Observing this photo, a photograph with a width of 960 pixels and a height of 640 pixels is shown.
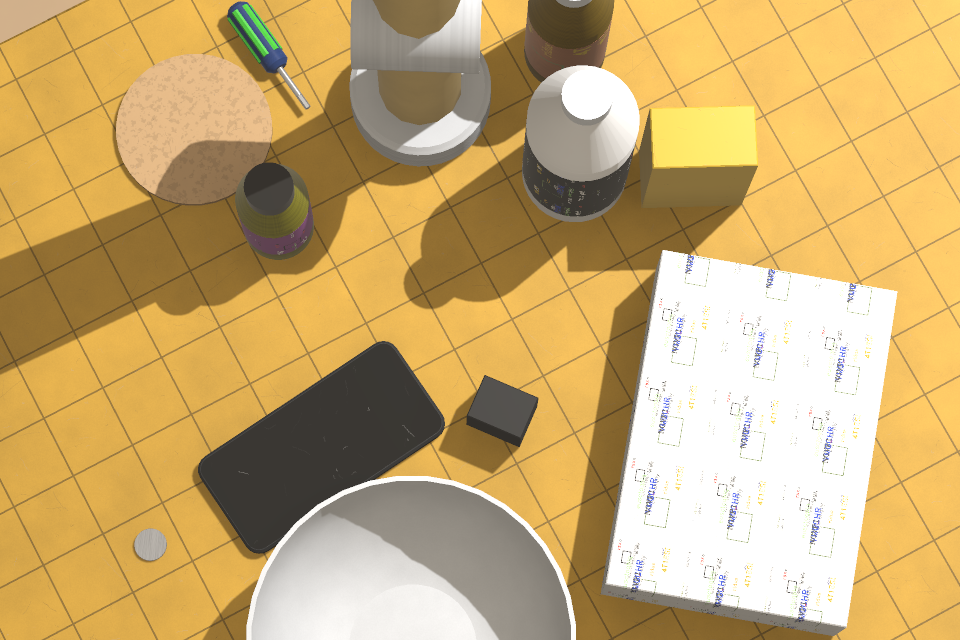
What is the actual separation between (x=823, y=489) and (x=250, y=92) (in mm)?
446

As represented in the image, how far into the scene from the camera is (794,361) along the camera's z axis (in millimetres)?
1676

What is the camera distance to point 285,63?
5.777 feet

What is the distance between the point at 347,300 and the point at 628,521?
23.5cm

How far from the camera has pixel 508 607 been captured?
1688 mm

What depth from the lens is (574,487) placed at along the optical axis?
1718mm

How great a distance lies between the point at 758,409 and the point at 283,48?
38.9cm

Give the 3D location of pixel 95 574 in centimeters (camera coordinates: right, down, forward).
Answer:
(-23.9, 15.8, 170.4)

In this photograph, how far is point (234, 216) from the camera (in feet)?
5.745

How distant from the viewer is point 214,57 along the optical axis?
1.768m

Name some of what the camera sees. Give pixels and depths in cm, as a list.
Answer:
- coin [150, 544]: 170.6 cm
- box [750, 443]: 166.6 cm

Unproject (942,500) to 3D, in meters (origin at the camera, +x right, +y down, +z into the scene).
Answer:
(0.290, 0.113, 1.719)

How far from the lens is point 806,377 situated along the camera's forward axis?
5.494 ft

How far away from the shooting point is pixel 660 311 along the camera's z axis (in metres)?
1.682

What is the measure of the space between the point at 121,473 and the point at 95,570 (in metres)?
0.063
